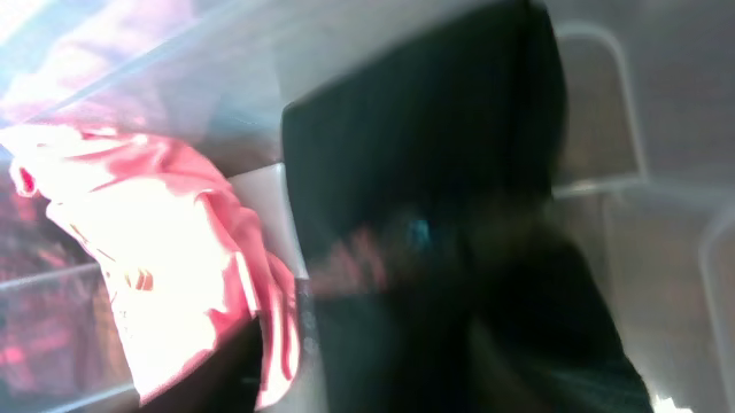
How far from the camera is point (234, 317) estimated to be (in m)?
0.181

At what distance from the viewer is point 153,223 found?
7.16 inches

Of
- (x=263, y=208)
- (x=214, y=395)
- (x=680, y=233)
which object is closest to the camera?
(x=214, y=395)

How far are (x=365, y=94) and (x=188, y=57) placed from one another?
0.072 meters

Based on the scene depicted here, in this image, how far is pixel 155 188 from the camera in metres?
0.182

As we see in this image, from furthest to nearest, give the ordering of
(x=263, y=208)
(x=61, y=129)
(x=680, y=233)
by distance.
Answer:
(x=263, y=208) → (x=61, y=129) → (x=680, y=233)

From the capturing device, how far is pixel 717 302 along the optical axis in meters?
0.137

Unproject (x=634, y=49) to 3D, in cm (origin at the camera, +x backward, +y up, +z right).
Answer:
(-14.8, 6.2, 10.9)

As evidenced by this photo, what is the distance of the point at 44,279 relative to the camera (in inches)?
9.97

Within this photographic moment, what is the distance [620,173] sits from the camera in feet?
0.491

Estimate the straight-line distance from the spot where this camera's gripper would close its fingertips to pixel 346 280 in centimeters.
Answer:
5.8

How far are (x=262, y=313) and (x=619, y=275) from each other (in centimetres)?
16.4

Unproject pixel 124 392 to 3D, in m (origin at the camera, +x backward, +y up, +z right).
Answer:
(-0.277, -0.141, -0.180)

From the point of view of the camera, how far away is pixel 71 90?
0.495 feet

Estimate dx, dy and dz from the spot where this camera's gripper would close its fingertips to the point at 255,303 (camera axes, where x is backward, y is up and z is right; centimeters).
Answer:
(-8.9, -1.4, -5.4)

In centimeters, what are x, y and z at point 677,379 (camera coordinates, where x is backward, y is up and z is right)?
(-14.3, -6.8, 12.1)

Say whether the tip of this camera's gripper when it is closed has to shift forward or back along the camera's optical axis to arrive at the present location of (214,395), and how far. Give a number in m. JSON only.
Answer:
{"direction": "back", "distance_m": 0.029}

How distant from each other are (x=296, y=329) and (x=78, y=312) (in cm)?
17.4

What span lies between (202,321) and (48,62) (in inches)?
4.95

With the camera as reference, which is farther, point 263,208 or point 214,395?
point 263,208

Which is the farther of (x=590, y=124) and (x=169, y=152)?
(x=169, y=152)

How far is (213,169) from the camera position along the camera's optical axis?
208 millimetres

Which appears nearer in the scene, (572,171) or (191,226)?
(572,171)

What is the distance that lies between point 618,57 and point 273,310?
0.196 metres

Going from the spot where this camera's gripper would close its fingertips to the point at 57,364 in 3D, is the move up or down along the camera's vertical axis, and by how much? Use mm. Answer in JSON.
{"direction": "down", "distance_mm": 74}

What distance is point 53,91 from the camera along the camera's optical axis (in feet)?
0.490

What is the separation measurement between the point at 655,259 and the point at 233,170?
22.5 centimetres
